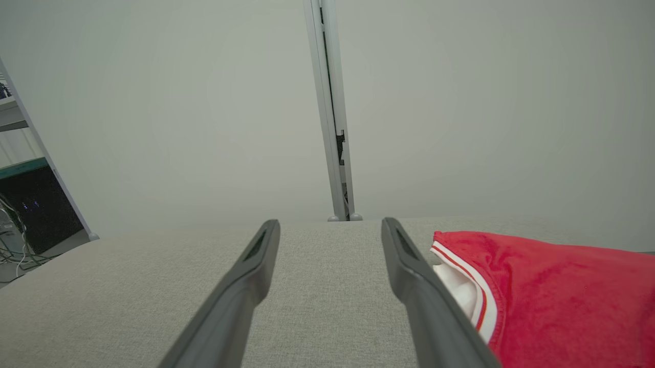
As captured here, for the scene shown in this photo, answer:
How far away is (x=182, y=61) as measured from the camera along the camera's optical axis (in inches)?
26.67

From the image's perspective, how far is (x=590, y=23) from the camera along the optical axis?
20.50 inches

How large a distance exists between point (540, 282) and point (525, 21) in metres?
0.620

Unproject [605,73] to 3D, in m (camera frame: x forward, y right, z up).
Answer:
(0.550, 0.651, 0.258)

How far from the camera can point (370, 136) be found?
2.300 feet

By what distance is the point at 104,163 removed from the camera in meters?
0.823

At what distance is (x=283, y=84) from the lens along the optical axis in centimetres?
67.1

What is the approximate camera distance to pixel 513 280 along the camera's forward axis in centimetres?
22.0

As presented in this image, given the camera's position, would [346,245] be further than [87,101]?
No

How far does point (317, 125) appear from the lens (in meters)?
0.700

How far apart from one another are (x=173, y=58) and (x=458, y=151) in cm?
81.5

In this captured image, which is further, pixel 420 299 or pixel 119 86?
pixel 119 86

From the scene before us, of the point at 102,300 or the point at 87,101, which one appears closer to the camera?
the point at 102,300

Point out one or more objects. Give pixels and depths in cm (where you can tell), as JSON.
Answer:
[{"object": "garment", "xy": [552, 296], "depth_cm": 20.4}, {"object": "dark rack", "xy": [31, 204]}]

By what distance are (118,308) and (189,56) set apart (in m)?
0.621

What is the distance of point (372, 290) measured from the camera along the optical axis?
30.0 cm

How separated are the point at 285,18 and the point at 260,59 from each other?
0.382 feet

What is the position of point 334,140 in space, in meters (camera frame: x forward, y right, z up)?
(0.717, 0.023, 0.124)
